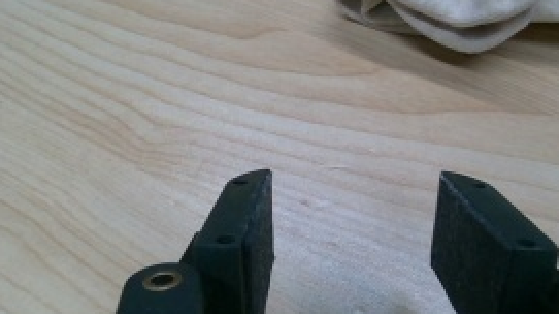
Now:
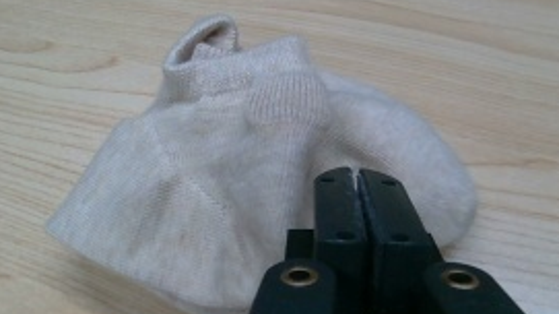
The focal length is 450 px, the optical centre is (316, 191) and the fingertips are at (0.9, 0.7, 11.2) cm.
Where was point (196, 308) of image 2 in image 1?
[456, 33]
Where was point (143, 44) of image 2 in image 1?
out of view
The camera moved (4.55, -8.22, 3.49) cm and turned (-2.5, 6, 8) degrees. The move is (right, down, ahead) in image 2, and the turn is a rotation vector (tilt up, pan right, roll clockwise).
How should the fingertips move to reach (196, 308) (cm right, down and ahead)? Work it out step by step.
In image 1: (456, 33)
Lens distortion: small
Corrected for the turn = (456, 33) rotated by (2.5, -6, -8) degrees = (384, 0)
Disparity in y = 0 − 308 = -308 px
Pixels from centre = 0 − 191 = -191 px
Depth = (focal length × move down − pixels from centre × move ahead) / disparity = (450 × (-8.22) − (-191) × 3.49) / (-308) = (-3699 − (-666.59)) / (-308) = -3032.41 / (-308) = 9.8 cm
Right of the camera = (x − centre x) × depth / focal length = (196 − 316) × 9.8 / 450 = -2.6 cm
Down from the camera = (y − centre y) × depth / focal length = (308 − 191) × 9.8 / 450 = 2.5 cm
Offset = (right, down, depth) − fingertips = (-2.6, 2.5, 9.8) − (0.9, 0.7, 11.2) = (-3.5, 1.8, -1.4) cm
Between the fingers? maybe
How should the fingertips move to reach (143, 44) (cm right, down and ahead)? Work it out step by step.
In image 1: out of view, so can't triangulate
Depth by eye ≈ 19.6 cm
Right of the camera = (x − centre x) × depth / focal length = (143 − 316) × 19.6 / 450 = -7.5 cm
Down from the camera = (y − centre y) × depth / focal length = (44 − 191) × 19.6 / 450 = -6.4 cm
Offset = (right, down, depth) − fingertips = (-7.5, -6.4, 19.6) − (0.9, 0.7, 11.2) = (-8.4, -7.1, 8.4) cm
Between the fingers? no
